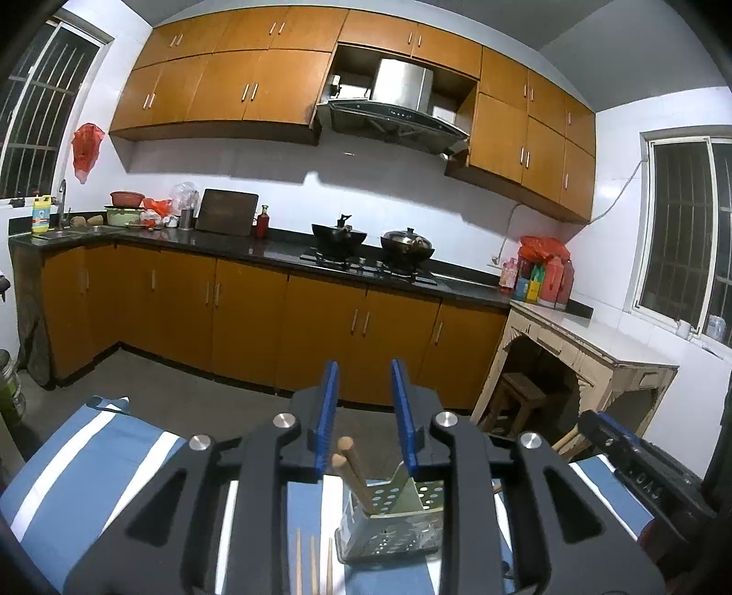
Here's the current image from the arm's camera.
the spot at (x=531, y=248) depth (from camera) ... 71 inches.
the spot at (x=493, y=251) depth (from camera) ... 76 inches.
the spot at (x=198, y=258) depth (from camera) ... 49 inches.
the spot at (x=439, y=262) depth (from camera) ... 75 inches.
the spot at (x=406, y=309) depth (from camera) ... 55 inches.
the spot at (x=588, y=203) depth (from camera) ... 60 inches.
